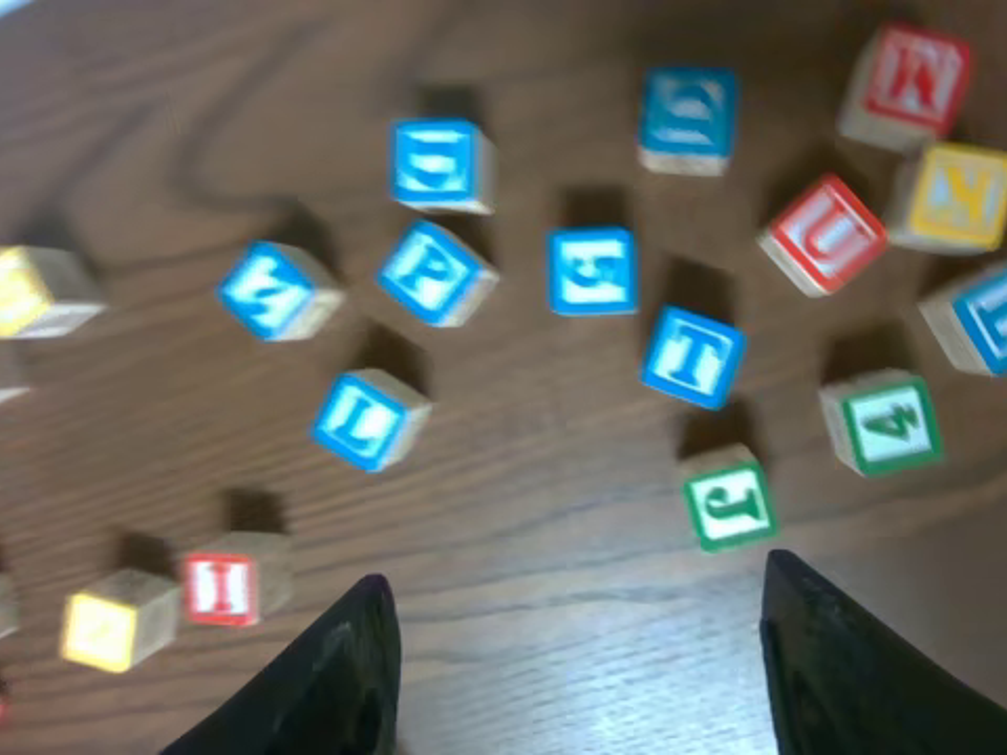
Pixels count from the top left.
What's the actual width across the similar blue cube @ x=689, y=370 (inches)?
1.3 in

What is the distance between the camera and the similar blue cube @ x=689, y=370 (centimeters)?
24.8 cm

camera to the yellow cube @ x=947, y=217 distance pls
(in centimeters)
23.3 cm

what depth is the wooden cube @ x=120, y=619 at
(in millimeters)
288 mm

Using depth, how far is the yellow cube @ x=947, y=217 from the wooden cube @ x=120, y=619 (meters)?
0.363 m

